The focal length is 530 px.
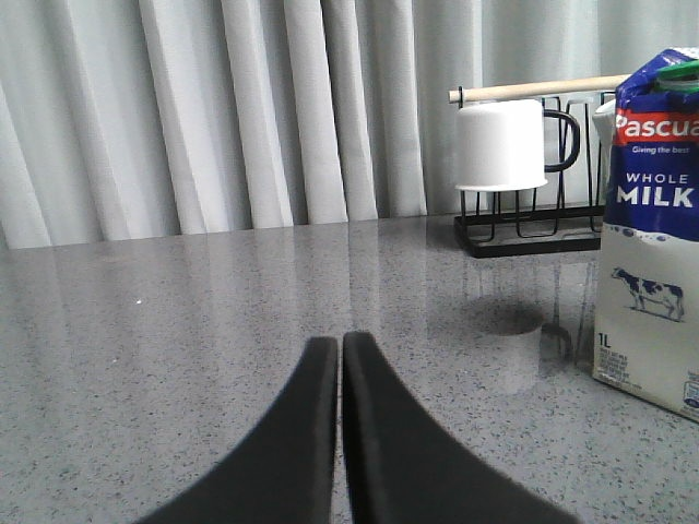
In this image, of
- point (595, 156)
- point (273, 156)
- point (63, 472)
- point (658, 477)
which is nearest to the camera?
point (658, 477)

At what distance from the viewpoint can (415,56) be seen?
0.75m

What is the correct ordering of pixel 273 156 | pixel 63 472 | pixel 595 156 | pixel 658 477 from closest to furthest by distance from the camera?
pixel 658 477 → pixel 63 472 → pixel 595 156 → pixel 273 156

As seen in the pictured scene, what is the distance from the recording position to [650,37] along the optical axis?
28.67 inches

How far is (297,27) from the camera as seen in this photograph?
710 millimetres

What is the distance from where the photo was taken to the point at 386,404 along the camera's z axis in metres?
0.08

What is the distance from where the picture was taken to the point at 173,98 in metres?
0.72

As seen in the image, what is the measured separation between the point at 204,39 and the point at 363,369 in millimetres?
735

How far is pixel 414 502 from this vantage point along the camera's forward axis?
6.1cm

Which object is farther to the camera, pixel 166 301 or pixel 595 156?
pixel 595 156

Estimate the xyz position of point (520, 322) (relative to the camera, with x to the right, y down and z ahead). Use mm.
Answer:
(138, 69, 437)

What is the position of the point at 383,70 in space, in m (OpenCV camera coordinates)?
(0.047, -0.236, 0.756)

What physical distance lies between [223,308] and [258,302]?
0.109ft

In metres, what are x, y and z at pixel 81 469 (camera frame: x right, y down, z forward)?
(-0.155, 0.134, 0.311)

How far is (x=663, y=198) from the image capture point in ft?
0.94

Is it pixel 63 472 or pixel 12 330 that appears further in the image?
pixel 12 330

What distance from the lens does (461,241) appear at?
64.9 cm

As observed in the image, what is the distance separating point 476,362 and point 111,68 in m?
0.63

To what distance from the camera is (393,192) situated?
0.80m

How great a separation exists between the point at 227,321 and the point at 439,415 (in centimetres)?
23.0

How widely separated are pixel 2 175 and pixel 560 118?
0.73 m

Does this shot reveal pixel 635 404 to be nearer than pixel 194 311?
Yes

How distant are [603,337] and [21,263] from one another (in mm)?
708
